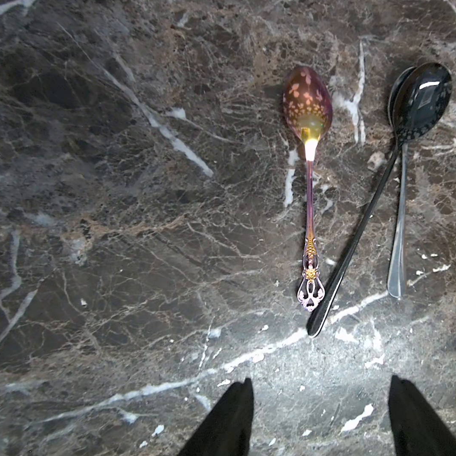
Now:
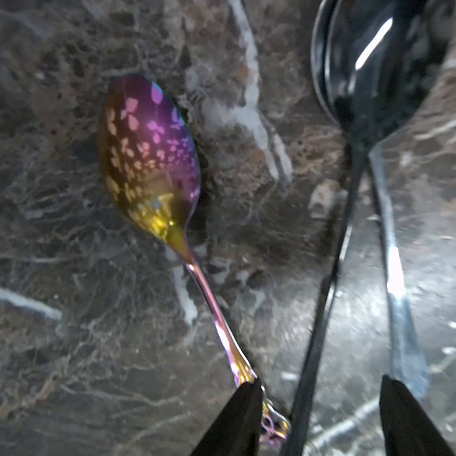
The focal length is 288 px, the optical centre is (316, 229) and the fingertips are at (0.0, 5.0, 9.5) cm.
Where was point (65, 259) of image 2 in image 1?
[231, 141]
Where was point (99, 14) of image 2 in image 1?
[302, 37]
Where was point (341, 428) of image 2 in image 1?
[350, 311]
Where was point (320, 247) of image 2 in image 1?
[367, 185]
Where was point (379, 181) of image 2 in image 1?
[403, 161]
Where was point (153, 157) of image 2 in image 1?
[311, 106]
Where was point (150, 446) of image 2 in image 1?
[225, 290]
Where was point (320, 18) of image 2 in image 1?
[399, 79]
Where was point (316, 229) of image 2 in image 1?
[368, 175]
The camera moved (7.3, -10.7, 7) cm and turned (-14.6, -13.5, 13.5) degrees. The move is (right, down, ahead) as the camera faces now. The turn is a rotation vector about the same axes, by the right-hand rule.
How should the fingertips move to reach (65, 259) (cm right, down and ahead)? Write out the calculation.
Match in image 1: (231, 141)
Lens distortion: small
With the camera's turn undone = (231, 141) rotated by (14.6, 13.5, -13.5) degrees = (268, 76)
Shift in x = 268 − 65 = 203 px
Pixels from centre = 268 − 316 = -48 px
Depth = (focal length × move right − pixels from centre × move ahead) ÷ shift = (288 × 7.3 − (-48) × 7) ÷ 203 = (2102.4 − (-336)) ÷ 203 = 2438.4 ÷ 203 = 12.0 cm
Right of the camera = (x − centre x) × depth ÷ focal length = (65 − 316) × 12.0 ÷ 288 = -10.5 cm
Down from the camera = (y − centre y) × depth ÷ focal length = (259 − 229) × 12.0 ÷ 288 = 1.2 cm
From the fingertips = (right, down, depth) − fingertips = (-10.5, 1.2, 12.0) − (0.0, 5.0, 9.5) = (-10.5, -3.8, 2.5) cm
Between the fingers? no
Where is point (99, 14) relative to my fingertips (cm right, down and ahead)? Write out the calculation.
Match in image 1: (302, 37)
Lens distortion: small
With the camera's turn undone = (302, 37) rotated by (14.6, 13.5, -13.5) degrees = (309, -90)
Shift in x = 309 − 99 = 210 px
Pixels from centre = 309 − 316 = -7 px
Depth = (focal length × move right − pixels from centre × move ahead) ÷ shift = (288 × 7.3 − (-7) × 7) ÷ 210 = (2102.4 − (-49)) ÷ 210 = 2151.4 ÷ 210 = 10.2 cm
Right of the camera ≈ -7.7 cm
Down from the camera ≈ -7.2 cm
From the fingertips = (right, down, depth) − fingertips = (-7.7, -7.2, 10.2) − (0.0, 5.0, 9.5) = (-7.7, -12.2, 0.7) cm
Between the fingers? no
